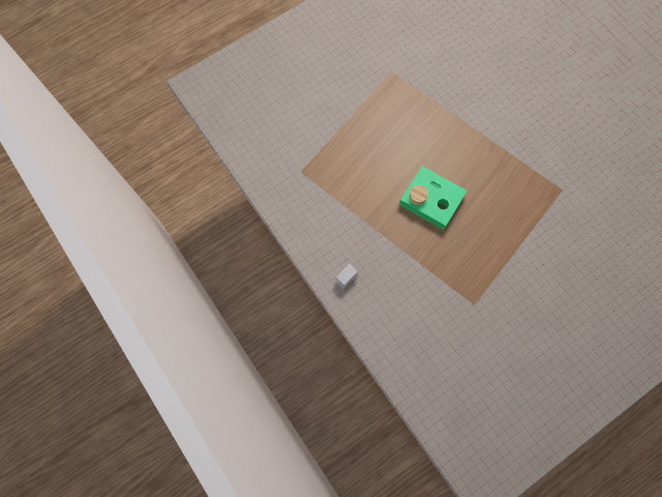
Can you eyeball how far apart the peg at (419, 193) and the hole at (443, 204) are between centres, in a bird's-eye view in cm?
5
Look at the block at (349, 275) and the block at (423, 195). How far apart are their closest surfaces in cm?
17
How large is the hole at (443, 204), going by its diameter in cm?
2
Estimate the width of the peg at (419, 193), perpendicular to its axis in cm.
4
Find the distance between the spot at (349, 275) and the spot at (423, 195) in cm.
22
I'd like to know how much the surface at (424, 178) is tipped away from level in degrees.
1
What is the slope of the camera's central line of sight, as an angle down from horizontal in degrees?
73
